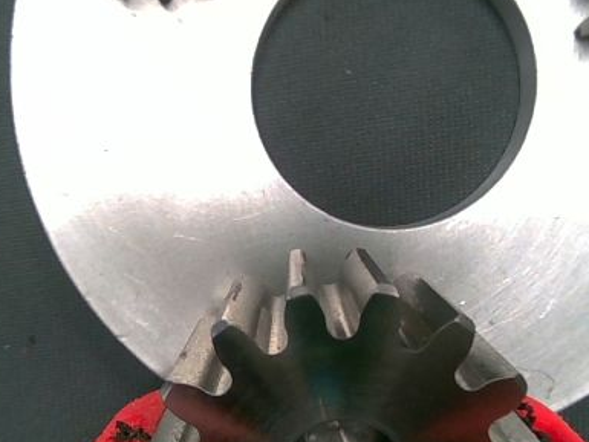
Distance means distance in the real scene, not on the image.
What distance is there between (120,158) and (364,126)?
45mm

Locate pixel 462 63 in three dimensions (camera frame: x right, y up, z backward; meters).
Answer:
(0.031, 0.029, -0.110)

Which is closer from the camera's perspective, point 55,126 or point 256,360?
point 256,360

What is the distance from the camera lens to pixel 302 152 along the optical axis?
0.366ft

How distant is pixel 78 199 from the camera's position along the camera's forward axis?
0.106 m

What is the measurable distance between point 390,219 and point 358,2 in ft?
0.132

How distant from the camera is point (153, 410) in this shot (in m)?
0.083

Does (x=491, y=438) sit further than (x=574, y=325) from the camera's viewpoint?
No

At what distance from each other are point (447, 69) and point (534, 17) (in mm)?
16

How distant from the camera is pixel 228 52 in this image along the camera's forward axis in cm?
10.4

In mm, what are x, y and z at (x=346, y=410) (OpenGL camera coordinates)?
(6, -23, -69)

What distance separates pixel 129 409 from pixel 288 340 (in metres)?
0.033

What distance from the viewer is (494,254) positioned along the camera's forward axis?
108 mm

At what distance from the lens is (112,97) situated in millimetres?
104

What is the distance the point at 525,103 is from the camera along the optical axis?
0.108 m

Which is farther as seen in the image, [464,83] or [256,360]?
[464,83]

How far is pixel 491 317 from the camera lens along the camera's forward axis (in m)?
0.109
